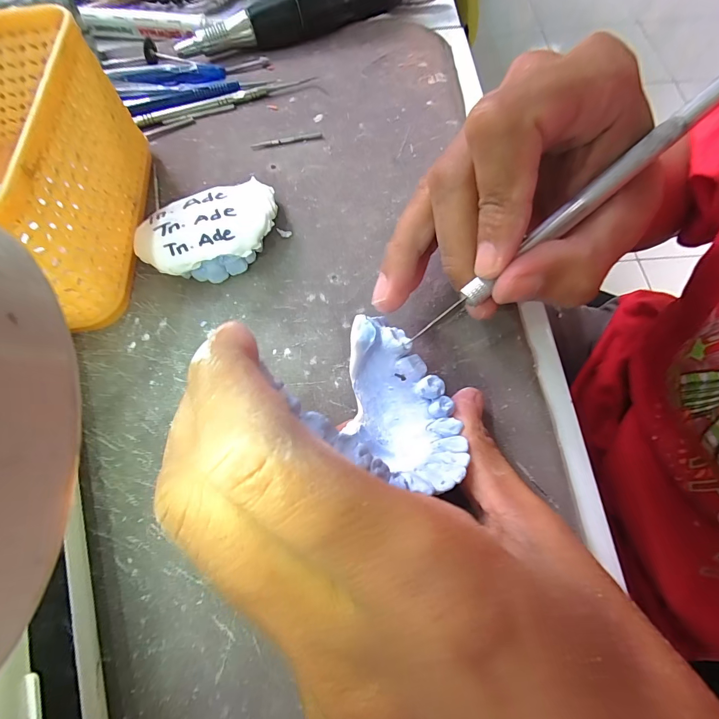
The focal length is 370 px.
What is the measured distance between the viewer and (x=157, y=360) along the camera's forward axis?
164 mm

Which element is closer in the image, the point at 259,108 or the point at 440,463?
the point at 440,463

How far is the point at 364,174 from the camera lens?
0.203 meters

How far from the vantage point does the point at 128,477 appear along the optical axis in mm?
144

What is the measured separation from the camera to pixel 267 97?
0.760 feet

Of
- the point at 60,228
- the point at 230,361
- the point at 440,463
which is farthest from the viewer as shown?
the point at 60,228

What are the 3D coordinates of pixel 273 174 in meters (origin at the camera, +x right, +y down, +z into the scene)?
(-0.048, -0.103, 0.206)

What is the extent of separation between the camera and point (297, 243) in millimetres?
186

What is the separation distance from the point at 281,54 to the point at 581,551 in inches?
12.58

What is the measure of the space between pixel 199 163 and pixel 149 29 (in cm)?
14.2

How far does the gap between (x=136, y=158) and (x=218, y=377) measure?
19.0cm

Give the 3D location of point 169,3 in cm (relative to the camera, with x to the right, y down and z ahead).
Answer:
(-14.4, -27.0, 28.3)

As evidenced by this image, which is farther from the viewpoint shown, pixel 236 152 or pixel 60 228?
pixel 236 152

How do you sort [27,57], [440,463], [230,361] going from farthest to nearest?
[27,57] > [440,463] > [230,361]

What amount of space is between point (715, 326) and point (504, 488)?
0.770 feet

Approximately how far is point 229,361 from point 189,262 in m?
0.108

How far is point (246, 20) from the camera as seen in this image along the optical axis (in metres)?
0.236

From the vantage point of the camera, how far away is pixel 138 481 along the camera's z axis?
143mm

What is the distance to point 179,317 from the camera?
17.3 centimetres

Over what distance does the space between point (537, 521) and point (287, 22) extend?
315 millimetres

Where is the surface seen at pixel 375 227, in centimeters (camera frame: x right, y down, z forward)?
(0.8, -6.7, 18.8)

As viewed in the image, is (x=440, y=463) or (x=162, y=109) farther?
(x=162, y=109)

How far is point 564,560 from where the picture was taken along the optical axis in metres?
0.091
